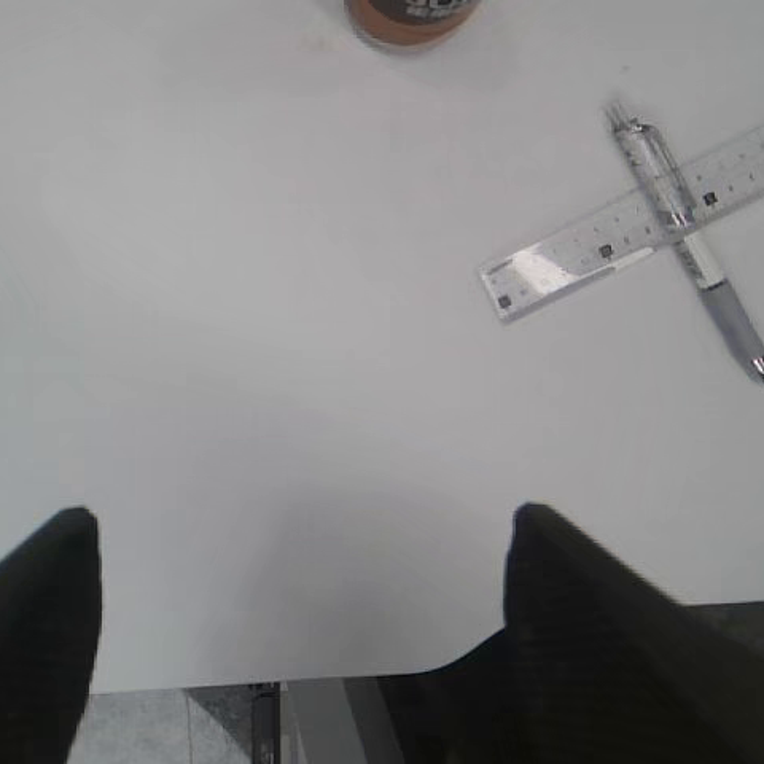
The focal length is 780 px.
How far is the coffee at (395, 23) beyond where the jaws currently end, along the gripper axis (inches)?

9.5 inches

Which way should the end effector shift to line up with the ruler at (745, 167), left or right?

right

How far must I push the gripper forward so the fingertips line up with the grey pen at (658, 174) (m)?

0.258 metres

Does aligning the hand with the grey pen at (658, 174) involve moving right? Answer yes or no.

yes

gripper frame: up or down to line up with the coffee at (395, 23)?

up

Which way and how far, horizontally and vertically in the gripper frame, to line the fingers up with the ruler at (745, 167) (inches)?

right: 8.0 inches and up: 1.0 inches

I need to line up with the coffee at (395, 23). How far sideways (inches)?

right: 1.5 inches

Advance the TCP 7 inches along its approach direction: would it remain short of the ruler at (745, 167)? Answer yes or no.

yes

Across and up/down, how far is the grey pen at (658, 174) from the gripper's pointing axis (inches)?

right: 6.3 inches and up: 0.9 inches

